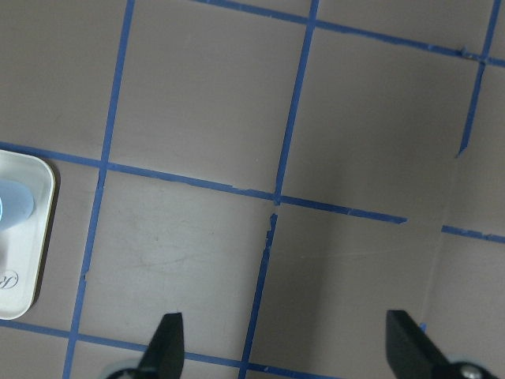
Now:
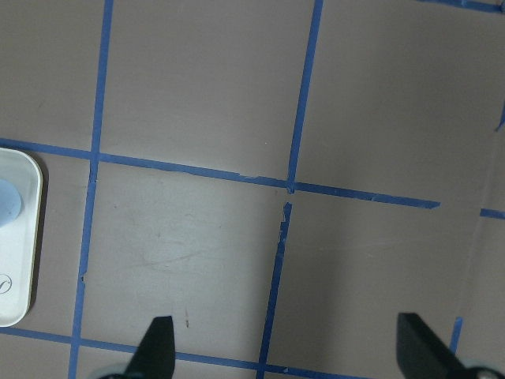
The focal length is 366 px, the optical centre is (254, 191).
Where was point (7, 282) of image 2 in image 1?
[14, 277]
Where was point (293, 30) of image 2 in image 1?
[284, 65]
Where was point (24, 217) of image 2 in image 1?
[35, 217]
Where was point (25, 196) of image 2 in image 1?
[38, 198]
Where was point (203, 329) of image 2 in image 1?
[193, 327]
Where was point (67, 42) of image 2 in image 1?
[86, 65]
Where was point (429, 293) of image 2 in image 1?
[398, 300]
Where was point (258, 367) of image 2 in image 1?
[241, 365]
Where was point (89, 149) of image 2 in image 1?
[99, 158]
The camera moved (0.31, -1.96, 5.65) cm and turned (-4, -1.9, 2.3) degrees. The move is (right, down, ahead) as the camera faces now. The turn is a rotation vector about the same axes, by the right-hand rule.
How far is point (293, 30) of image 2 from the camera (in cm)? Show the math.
Match in image 1: (284, 65)
Lens distortion: small
With the camera's turn undone = (284, 65) rotated by (4, 1.9, -2.3) degrees = (291, 34)
Disparity in y = 34 - 30 = 4 px, too small to triangulate
Estimated depth ≈ 42.9 cm
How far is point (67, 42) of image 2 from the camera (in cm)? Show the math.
Match in image 1: (86, 65)
Lens distortion: small
With the camera's turn undone = (86, 65) rotated by (4, 1.9, -2.3) degrees = (91, 45)
Disparity in x = 91 - 67 = 24 px
Pixels from centre = 91 - 254 = -163 px
Depth = (focal length · move right - pixels from centre · move ahead) / disparity = (366 · 0.31 - (-163) · 5.65) / 24 = (113.46 - (-920.95)) / 24 = 1034.41 / 24 = 43.1 cm
